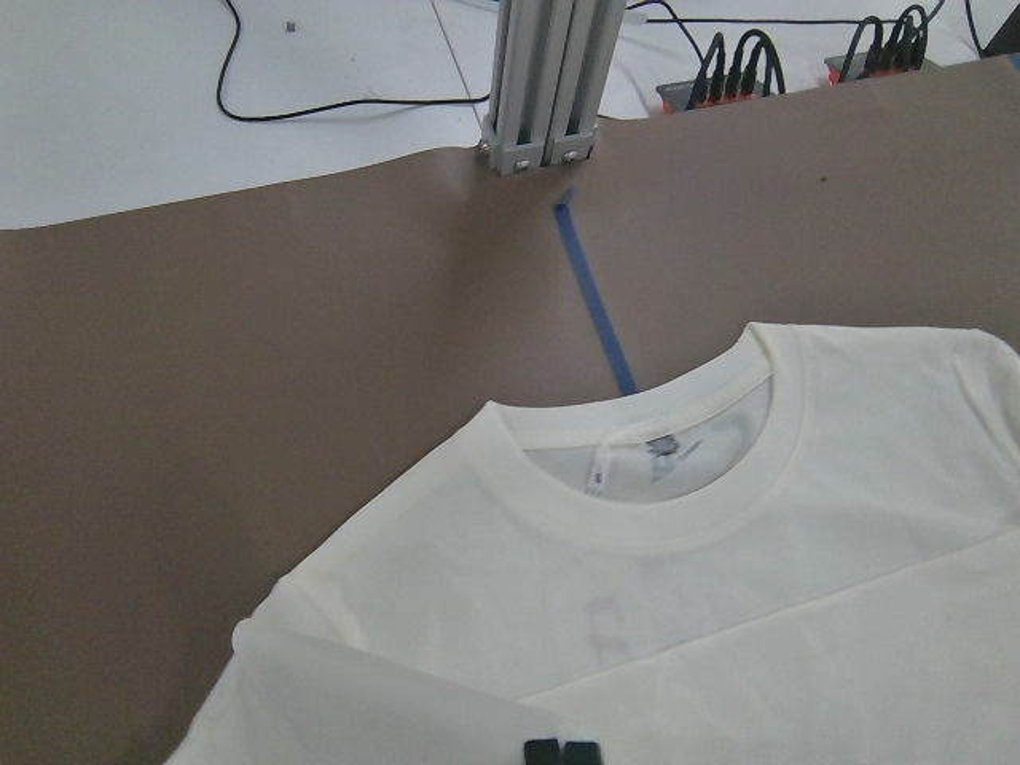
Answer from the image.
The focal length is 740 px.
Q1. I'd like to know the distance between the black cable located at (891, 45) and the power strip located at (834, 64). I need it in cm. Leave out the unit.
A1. 5.1

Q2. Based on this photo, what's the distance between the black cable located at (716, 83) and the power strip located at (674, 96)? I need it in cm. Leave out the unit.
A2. 3.6

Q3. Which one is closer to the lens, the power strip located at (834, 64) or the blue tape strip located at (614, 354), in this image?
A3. blue tape strip

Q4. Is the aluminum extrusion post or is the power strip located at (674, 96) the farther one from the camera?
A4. power strip

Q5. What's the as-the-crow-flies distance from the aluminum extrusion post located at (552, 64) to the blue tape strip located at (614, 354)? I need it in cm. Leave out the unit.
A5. 16.1

